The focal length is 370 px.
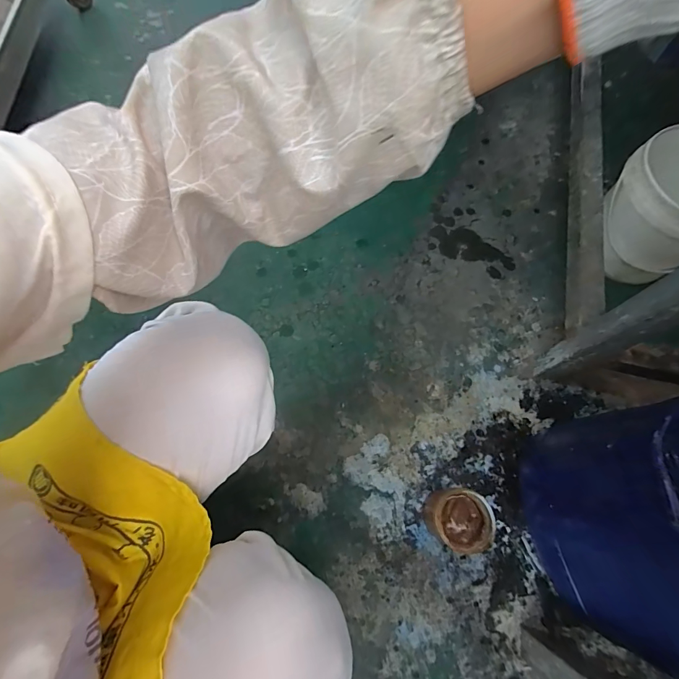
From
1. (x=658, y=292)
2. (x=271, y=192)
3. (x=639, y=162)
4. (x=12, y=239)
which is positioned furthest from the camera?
(x=639, y=162)

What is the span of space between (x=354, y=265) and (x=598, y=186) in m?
0.47

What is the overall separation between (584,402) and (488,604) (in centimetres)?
38.4

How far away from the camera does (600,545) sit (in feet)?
1.43

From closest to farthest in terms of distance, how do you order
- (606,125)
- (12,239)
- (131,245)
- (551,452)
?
(12,239)
(131,245)
(551,452)
(606,125)

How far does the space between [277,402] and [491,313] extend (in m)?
0.46

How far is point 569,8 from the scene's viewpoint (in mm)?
123

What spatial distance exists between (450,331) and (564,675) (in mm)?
509

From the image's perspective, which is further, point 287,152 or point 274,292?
point 274,292

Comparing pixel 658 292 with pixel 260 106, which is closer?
pixel 260 106

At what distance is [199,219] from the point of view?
207mm

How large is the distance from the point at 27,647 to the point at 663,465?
49.9 centimetres

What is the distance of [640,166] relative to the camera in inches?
25.15

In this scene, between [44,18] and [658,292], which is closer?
[658,292]

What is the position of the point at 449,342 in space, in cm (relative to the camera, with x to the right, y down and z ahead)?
(21.6, 0.7, 71.4)

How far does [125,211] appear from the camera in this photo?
0.18 metres

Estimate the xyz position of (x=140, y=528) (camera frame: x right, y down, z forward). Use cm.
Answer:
(-18.9, 17.9, 34.6)

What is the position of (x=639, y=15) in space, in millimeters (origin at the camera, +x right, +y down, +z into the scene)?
(99, -107, 121)

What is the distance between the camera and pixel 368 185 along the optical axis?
18.2 centimetres

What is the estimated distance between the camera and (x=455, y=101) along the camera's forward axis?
156mm

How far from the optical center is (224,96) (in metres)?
0.17

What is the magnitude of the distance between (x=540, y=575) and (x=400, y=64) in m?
0.71

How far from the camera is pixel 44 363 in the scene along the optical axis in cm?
73.5
